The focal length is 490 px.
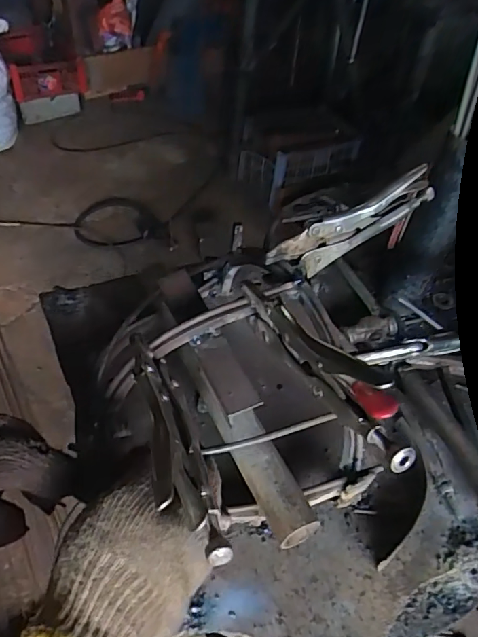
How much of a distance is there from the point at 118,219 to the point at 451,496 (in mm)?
1662

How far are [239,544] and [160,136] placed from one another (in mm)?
2205

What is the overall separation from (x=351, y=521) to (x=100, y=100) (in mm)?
2350

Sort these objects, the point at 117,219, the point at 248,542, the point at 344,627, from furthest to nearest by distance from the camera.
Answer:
the point at 117,219 → the point at 248,542 → the point at 344,627

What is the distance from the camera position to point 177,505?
11.11 inches

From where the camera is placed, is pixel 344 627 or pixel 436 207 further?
pixel 436 207

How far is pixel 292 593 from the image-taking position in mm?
348

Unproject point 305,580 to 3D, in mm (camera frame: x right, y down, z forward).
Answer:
(48, 188, 354)

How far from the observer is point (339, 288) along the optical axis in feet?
1.97

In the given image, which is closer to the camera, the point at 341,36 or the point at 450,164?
the point at 450,164

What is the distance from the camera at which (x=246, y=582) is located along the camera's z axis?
1.149ft

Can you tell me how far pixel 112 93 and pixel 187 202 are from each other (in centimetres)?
82.1

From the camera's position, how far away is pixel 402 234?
1.735 feet

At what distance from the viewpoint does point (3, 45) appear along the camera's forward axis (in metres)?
2.23

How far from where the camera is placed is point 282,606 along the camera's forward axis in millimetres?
341

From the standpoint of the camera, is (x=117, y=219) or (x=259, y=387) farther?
(x=117, y=219)

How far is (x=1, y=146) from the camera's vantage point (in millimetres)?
2112

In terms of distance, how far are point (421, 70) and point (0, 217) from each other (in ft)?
5.17

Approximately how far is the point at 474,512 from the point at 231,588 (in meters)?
0.21

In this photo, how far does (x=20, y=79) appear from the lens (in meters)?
2.09

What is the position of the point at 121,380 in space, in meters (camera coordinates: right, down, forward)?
(-0.088, 0.047, 0.371)

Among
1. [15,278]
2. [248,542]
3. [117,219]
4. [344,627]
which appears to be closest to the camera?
[344,627]

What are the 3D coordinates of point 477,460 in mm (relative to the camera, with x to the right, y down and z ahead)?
(194, 116, 401)
